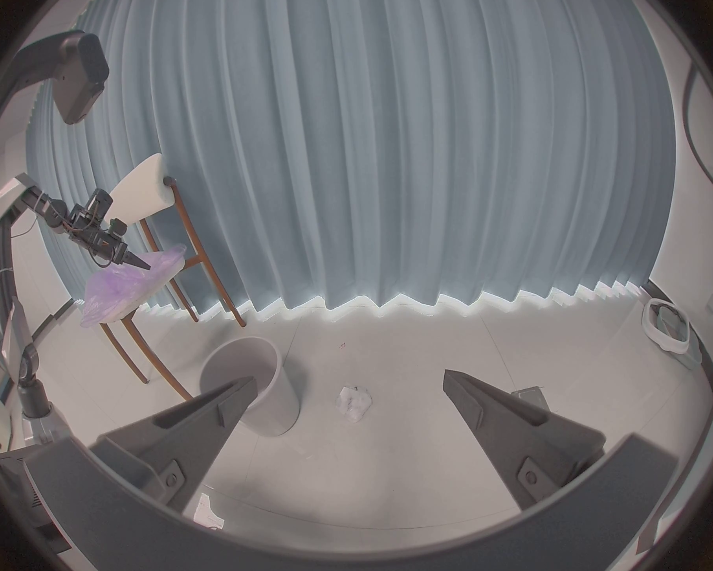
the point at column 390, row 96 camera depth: 46 cm.
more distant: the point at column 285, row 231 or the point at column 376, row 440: The point at column 285, row 231.
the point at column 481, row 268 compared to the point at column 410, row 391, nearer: The point at column 410, row 391.
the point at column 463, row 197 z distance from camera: 61 cm.
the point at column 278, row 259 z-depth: 77 cm.
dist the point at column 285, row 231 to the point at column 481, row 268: 78 cm.
